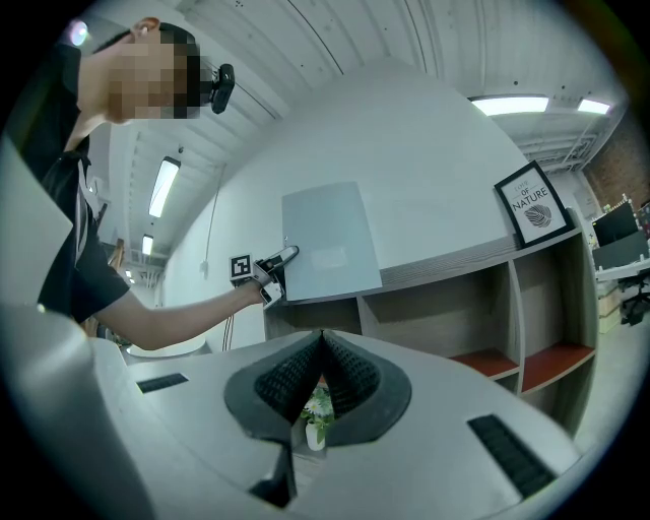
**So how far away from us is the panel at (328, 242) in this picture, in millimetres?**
Around 394 mm.

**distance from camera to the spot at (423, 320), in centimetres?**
Around 34.4 cm.

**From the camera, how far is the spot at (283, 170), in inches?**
Around 31.0 in.

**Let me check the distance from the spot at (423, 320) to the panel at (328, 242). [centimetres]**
Around 32.2 cm.

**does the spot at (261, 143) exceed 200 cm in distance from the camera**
No.

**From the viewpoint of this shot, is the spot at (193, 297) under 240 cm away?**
Yes.

